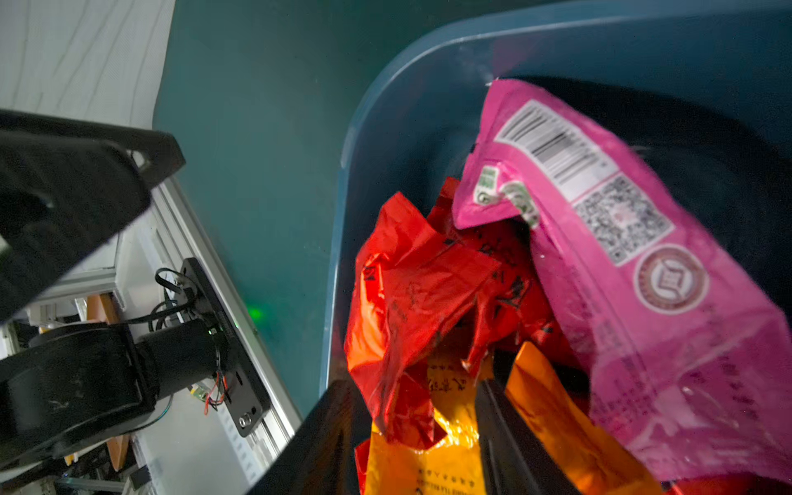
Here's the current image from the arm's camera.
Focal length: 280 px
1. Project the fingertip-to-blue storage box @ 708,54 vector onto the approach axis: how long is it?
0.025 m
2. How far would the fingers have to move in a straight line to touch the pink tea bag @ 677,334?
0.080 m
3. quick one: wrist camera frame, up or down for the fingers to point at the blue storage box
up
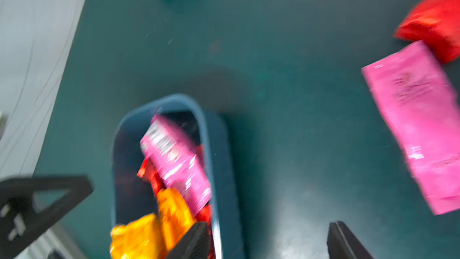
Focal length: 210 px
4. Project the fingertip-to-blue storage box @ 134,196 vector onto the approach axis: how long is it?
0.160 m
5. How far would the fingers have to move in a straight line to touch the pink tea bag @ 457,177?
0.182 m
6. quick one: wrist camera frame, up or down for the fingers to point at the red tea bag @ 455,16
up
